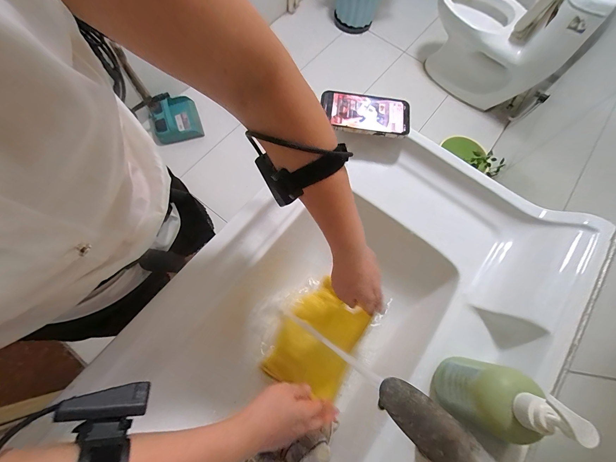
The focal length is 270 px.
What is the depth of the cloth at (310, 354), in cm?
48.5
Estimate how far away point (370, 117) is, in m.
0.50
